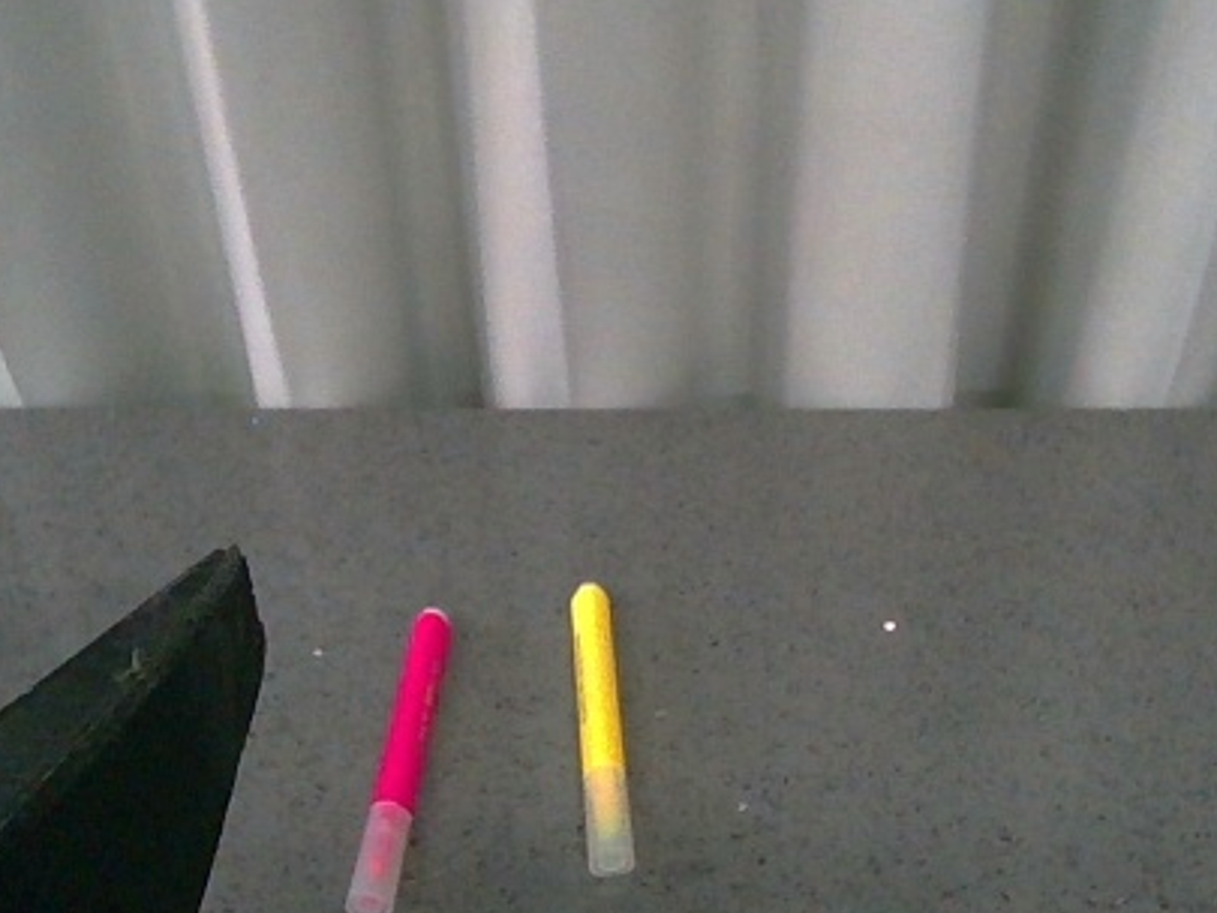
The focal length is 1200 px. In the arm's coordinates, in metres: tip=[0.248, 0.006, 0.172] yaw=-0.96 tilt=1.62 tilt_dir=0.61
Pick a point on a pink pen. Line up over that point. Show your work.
Pink pen: pixel (401, 773)
Spot straight below the gripper: below the picture
Gap right in the picture ~ -0.100 m
Gap up in the picture ~ 0.229 m
Picture right, in the arm's axes = (cos(yaw), sin(yaw)) = (cos(-0.96), sin(-0.96)) = (0.574, -0.819)
Picture up, in the arm's axes = (-sin(yaw), cos(yaw)) = (0.819, 0.574)
Move = gap right * picture right + gap up * picture up = -0.100 * (0.574, -0.819) + 0.229 * (0.819, 0.574) = (0.130, 0.213) m
New position = tip + move = (0.248, 0.006) + (0.130, 0.213) = (0.378, 0.219) m
Length of the move = sqrt(0.130**2 + 0.213**2) = 0.250 m
Lined up before moving (within 0.02 m)? 0.250 >= 0.02, so no
